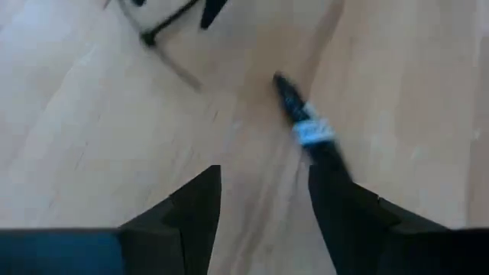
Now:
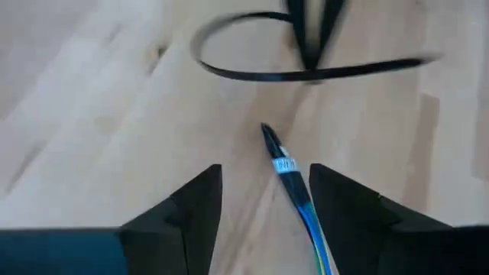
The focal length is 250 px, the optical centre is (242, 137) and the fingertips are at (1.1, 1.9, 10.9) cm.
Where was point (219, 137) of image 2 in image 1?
[218, 96]
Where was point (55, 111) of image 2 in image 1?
out of view
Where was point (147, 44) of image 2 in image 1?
out of view
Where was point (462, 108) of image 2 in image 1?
out of view
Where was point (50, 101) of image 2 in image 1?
out of view
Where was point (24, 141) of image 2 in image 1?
out of view
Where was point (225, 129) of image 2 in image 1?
[225, 85]
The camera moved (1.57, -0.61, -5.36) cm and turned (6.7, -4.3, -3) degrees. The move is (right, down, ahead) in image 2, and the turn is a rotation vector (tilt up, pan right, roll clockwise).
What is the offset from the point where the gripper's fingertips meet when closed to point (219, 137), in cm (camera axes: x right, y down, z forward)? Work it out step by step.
Match in image 1: (218, 96)
Lens distortion: small
With the camera's turn undone = (218, 96) rotated by (-6.7, 4.3, 3) degrees = (238, 125)
Parallax in x = 238 − 219 = 19 px
Pixels from centre = 238 − 242 = -4 px
Depth = (focal length × move right − pixels from centre × move ahead) / parallax = (250 × 1.57 − (-4) × (-5.36)) / 19 = (392.5 − 21.44) / 19 = 371.06 / 19 = 19.5 cm
Right of the camera = (x − centre x) × depth / focal length = (219 − 242) × 19.5 / 250 = -1.8 cm
Down from the camera = (y − centre y) × depth / focal length = (137 − 137) × 19.5 / 250 = 0.0 cm
Offset = (right, down, depth) − fingertips = (-1.8, 0.0, 19.5) − (1.1, 1.9, 10.9) = (-2.9, -1.9, 8.6) cm
Between the fingers? no
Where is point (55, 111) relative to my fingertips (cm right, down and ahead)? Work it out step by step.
Match in image 1: out of view, so can't triangulate
Depth by eye ≈ 19.9 cm
Right of the camera ≈ -15.1 cm
Down from the camera ≈ -2.0 cm
Offset = (right, down, depth) − fingertips = (-15.1, -2.0, 19.9) − (1.1, 1.9, 10.9) = (-16.2, -3.9, 9.0) cm
Between the fingers? no
